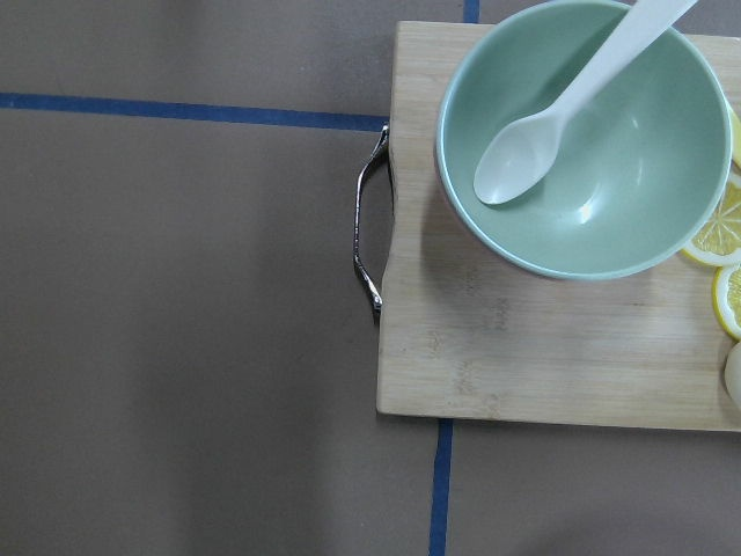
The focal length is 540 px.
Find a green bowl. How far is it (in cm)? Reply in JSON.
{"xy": [633, 184], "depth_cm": 28.9}
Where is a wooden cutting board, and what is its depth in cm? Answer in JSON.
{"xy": [488, 338], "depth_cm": 32.1}
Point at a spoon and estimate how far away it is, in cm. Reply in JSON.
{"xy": [518, 156], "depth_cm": 29.2}
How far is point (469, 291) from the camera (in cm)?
32.2
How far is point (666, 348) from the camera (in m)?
0.321
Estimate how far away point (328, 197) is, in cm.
33.7
